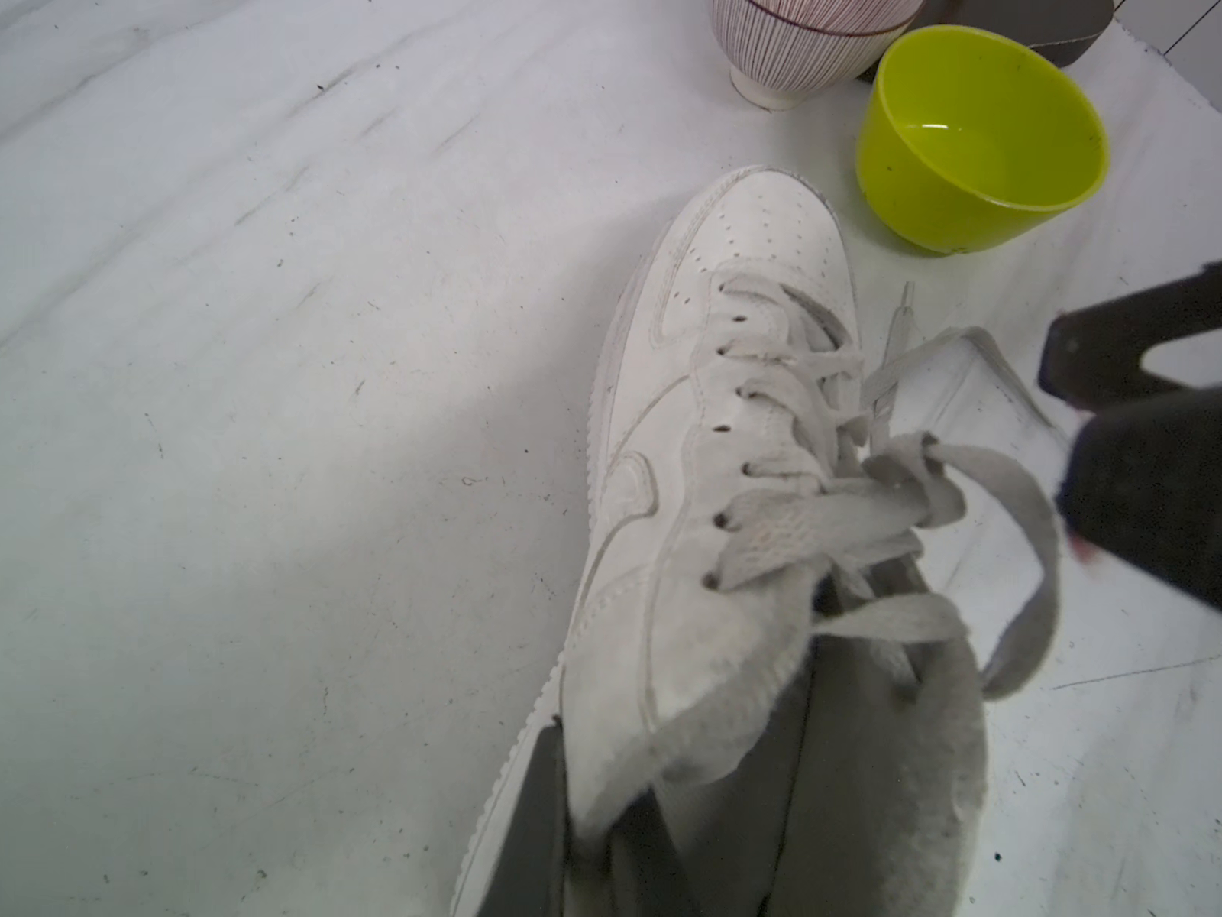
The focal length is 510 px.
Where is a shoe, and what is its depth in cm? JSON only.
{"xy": [754, 545], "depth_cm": 7.5}
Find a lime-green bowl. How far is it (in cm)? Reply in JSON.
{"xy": [984, 144], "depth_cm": 28.1}
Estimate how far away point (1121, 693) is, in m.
0.204
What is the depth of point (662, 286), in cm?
15.2
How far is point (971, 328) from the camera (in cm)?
25.4
